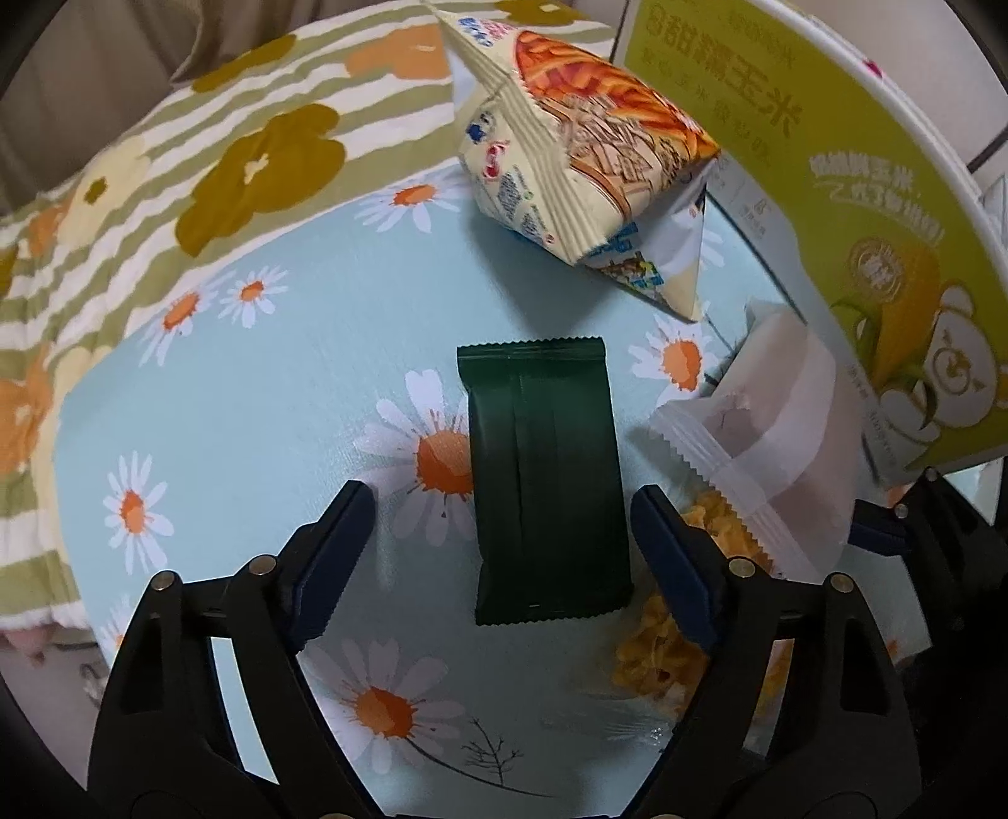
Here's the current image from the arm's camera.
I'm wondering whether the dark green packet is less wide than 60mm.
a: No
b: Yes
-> b
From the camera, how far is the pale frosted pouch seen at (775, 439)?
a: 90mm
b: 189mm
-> a
